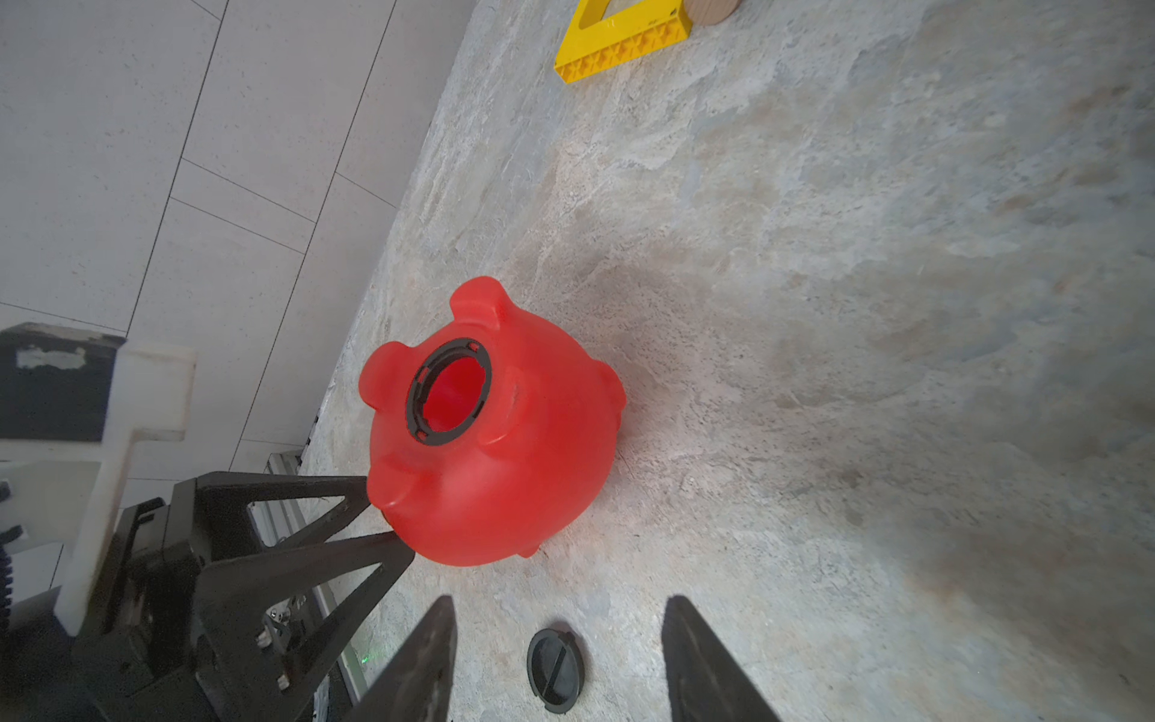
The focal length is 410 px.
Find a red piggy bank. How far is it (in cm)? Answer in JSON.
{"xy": [499, 407], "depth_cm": 12.9}
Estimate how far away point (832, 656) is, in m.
0.149
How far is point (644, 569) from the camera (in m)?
0.200
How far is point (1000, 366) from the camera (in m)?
0.136
